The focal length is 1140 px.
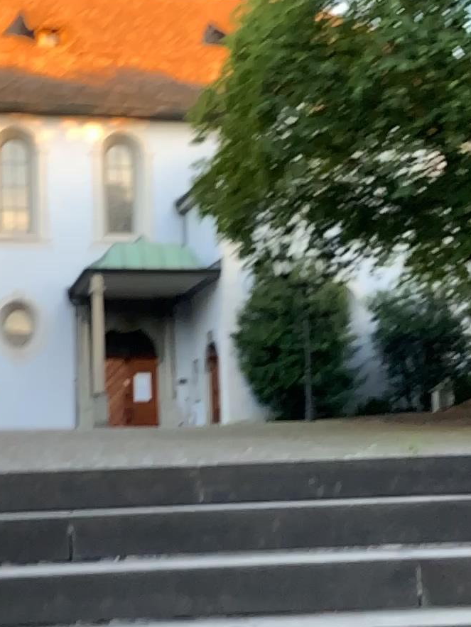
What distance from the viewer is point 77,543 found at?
3.52m

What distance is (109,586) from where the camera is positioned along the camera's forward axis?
3270 millimetres

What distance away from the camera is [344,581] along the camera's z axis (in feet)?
10.8

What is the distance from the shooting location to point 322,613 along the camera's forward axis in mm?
3146

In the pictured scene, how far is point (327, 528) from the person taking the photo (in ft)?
11.8
